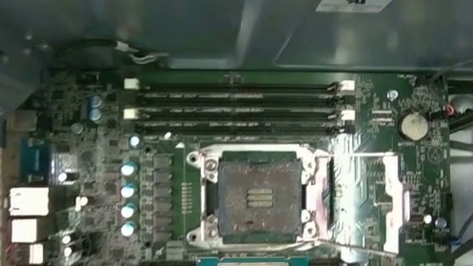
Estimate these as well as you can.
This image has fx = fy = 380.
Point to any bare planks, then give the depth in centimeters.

I'd need a view that shows the bare planks, and this one doesn't.

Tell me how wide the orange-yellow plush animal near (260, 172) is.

No orange-yellow plush animal in view, so I can't say.

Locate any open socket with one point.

(258, 197)

